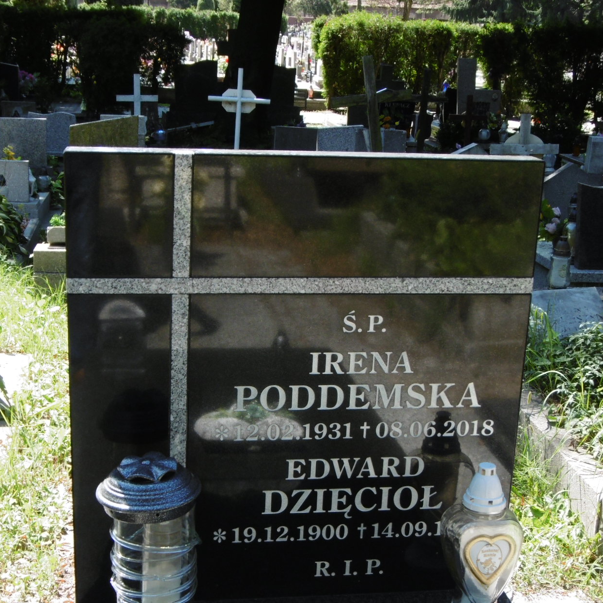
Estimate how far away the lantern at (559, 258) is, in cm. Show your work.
Opposite edges: (561, 235), (559, 288)
Physical size ≈ 22.3 cm
Size in the image = √((561 − 559)² + (288 − 235)²) = 53 px
Focal length ≈ 1230 px
Distance from the camera = focal length × physical size ÷ size in the image = 1230 × 22.3 ÷ 53 = 517.5 cm
